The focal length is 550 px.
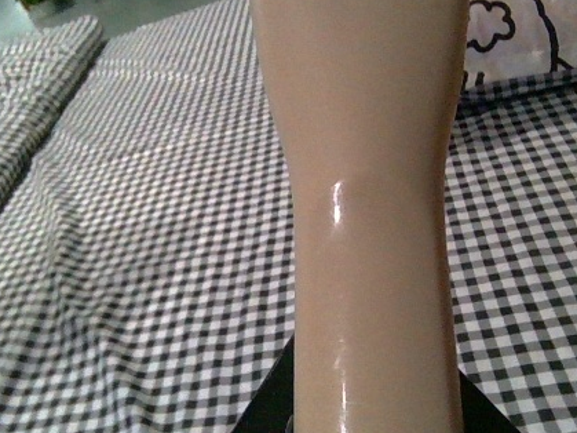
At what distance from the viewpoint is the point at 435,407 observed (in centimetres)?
6.9

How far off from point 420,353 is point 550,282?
46.3 cm

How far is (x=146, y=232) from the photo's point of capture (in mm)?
756

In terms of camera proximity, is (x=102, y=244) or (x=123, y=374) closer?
(x=123, y=374)

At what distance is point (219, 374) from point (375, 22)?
0.48 meters

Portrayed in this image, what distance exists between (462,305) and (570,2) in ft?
1.22

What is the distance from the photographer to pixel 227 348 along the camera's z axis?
0.55 m

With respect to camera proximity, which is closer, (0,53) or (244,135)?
(244,135)

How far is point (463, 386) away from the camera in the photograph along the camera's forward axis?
3.25 inches

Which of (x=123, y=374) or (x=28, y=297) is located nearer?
(x=123, y=374)

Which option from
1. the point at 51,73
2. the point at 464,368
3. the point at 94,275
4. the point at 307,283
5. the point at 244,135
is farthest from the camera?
the point at 51,73

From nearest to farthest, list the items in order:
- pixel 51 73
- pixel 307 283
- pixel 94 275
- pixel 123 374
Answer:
pixel 307 283 → pixel 123 374 → pixel 94 275 → pixel 51 73

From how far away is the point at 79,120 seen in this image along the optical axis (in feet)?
3.71

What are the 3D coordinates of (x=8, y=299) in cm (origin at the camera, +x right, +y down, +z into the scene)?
(-36.8, 11.0, 73.2)

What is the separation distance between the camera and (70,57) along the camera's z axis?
133.3 centimetres

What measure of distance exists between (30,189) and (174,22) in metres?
0.67

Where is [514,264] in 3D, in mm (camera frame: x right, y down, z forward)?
(213, 45, 506)

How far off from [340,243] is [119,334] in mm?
583

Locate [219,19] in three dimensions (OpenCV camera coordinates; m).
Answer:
(-0.165, -0.473, 1.341)

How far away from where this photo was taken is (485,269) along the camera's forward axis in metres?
0.51

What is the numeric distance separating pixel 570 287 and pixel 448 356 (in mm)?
455

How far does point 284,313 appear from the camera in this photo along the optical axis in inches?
22.02

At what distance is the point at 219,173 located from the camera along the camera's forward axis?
0.82 m
